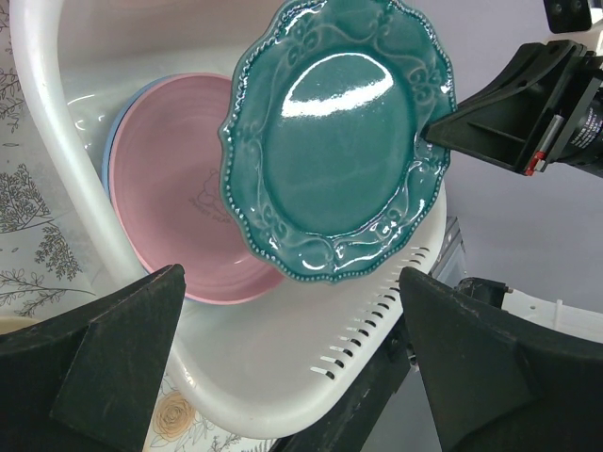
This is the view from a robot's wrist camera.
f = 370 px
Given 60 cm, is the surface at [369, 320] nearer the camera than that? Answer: yes
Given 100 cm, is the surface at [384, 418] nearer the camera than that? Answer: yes
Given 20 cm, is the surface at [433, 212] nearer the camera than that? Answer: no
